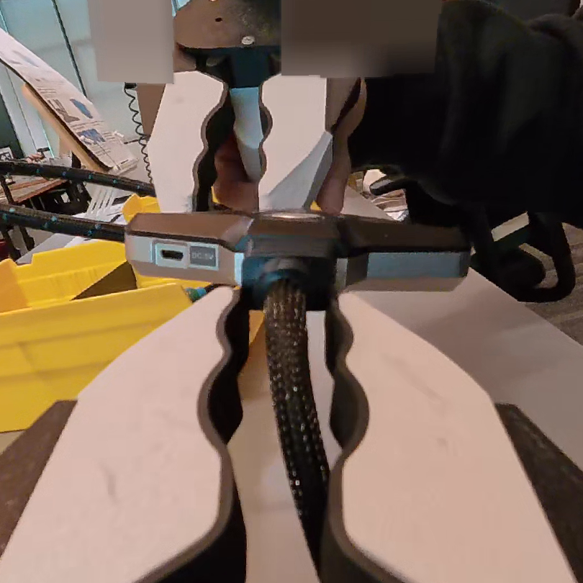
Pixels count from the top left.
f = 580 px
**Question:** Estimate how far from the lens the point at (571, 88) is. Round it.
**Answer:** 37 centimetres.

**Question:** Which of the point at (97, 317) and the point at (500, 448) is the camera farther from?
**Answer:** The point at (97, 317).

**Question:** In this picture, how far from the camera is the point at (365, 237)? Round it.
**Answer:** 16 centimetres.

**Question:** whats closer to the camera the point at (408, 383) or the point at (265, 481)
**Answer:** The point at (408, 383).

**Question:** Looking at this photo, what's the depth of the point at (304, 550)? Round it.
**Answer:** 27 centimetres.

